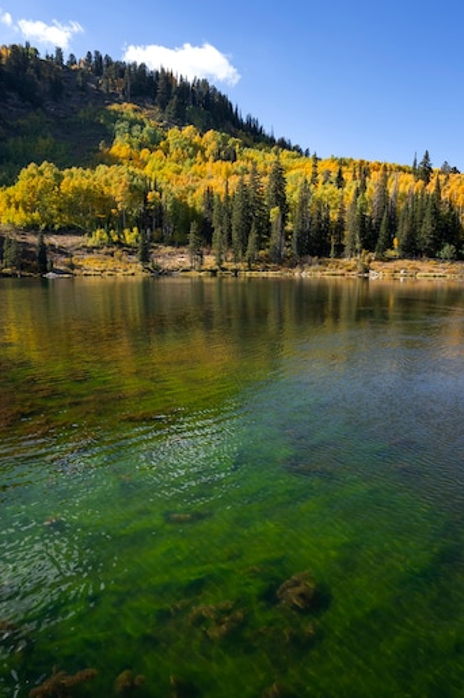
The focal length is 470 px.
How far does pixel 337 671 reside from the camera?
27.6ft

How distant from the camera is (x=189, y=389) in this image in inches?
1016

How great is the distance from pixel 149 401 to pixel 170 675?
52.7ft

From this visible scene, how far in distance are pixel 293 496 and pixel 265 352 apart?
69.3 ft

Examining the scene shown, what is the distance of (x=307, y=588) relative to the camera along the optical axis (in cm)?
1064

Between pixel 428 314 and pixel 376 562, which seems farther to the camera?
pixel 428 314

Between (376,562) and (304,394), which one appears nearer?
(376,562)

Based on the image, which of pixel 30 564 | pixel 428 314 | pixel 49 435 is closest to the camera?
pixel 30 564

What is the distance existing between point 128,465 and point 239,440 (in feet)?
15.1

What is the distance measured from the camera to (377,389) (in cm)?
2653

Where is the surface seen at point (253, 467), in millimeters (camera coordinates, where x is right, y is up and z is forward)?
(745, -4225, 16613)

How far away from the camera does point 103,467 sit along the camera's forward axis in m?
16.6

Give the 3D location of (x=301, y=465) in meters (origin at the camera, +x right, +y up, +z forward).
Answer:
(2.50, -4.18, 16.80)

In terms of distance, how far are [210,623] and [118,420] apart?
12.8m

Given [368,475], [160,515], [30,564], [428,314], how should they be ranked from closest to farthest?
1. [30,564]
2. [160,515]
3. [368,475]
4. [428,314]

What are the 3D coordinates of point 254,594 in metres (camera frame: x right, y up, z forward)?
(0.50, -5.52, 10.41)

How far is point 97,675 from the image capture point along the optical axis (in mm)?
8327

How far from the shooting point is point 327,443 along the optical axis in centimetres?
1876

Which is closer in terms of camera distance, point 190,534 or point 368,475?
point 190,534

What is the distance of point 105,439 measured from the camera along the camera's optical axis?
1906 cm

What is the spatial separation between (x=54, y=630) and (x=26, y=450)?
9.89 meters

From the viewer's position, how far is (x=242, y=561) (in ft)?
37.7

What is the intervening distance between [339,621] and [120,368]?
23.0 m
